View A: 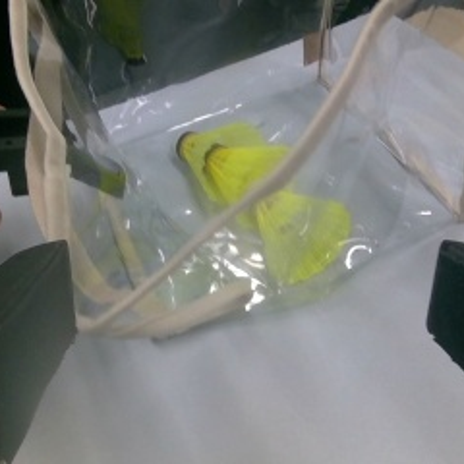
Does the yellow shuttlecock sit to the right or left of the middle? right
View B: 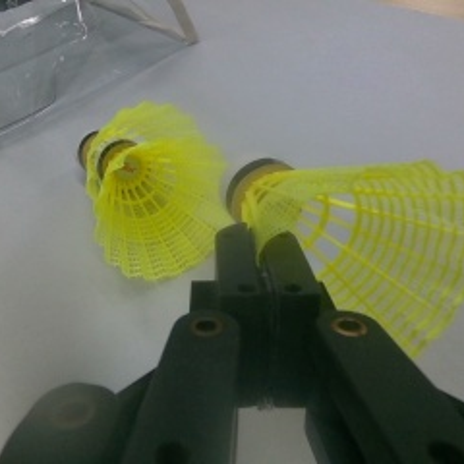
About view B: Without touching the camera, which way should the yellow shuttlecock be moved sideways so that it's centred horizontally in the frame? right
